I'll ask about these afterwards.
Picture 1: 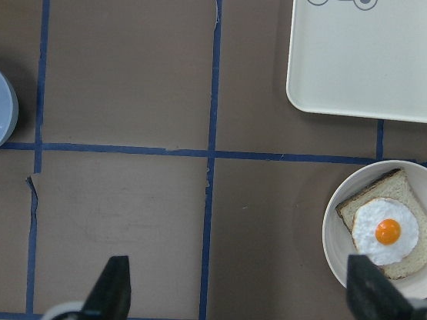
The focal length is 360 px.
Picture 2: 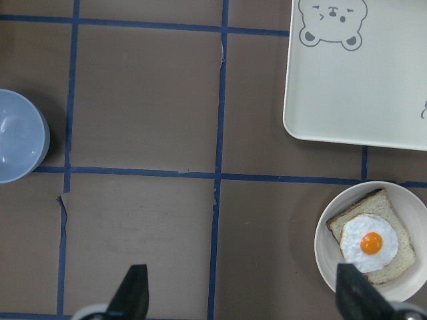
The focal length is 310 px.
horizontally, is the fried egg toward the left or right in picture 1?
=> Right
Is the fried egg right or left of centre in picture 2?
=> Right
